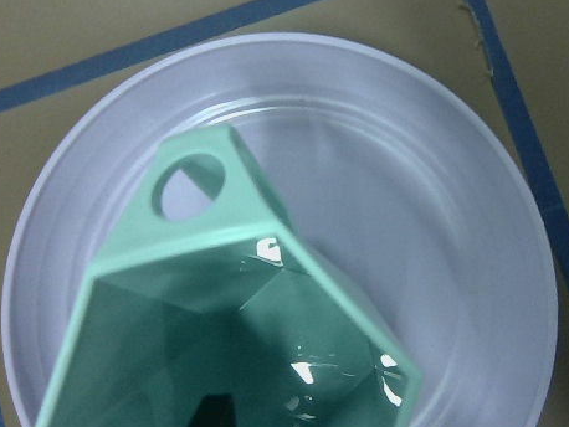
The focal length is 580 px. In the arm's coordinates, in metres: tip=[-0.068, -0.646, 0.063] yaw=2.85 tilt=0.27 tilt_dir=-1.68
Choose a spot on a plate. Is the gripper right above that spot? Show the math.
Plate: pixel (393, 178)
Going straight down, the gripper lands at: (406, 389)
Error right in the image ~ -0.002 m
Error up in the image ~ 0.073 m
Image right, in the arm's axes = (cos(yaw), sin(yaw)) = (cos(2.85), sin(2.85)) = (-0.958, 0.287)
Image up, in the arm's axes = (-sin(yaw), cos(yaw)) = (-0.287, -0.958)
Move = error right * image right + error up * image up = -0.002 * (-0.958, 0.287) + 0.073 * (-0.287, -0.958) = (-0.019, -0.071) m
New position = tip + move = (-0.068, -0.646) + (-0.019, -0.071) = (-0.087, -0.717) m
Distance to move = sqrt((-0.019)**2 + (-0.071)**2) = 0.073 m
Lined up (within 0.02 m)? 0.073 >= 0.02, so no
